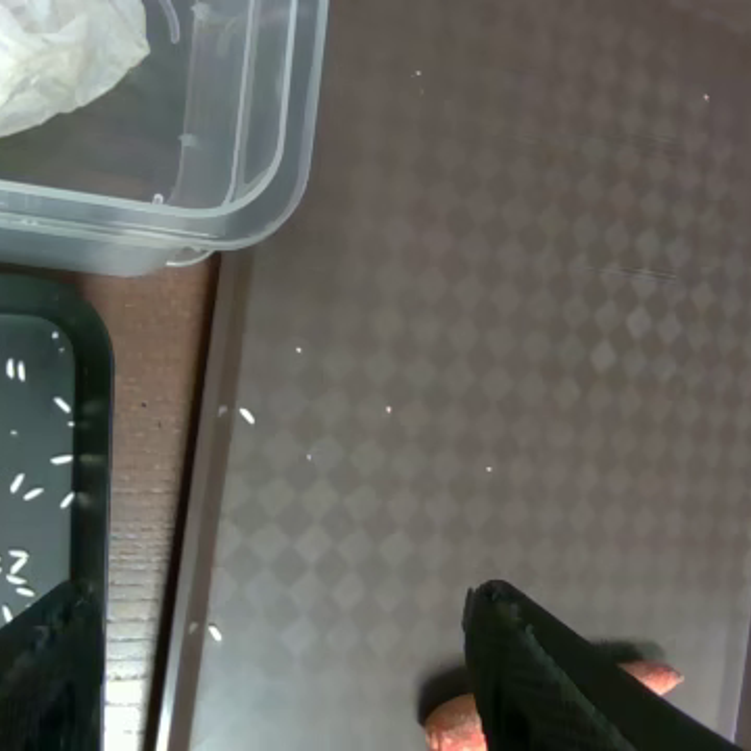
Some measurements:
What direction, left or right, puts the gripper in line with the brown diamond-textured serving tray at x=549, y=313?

right

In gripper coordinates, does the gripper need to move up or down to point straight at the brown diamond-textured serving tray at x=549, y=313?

down

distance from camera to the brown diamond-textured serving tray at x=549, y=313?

28.8 cm

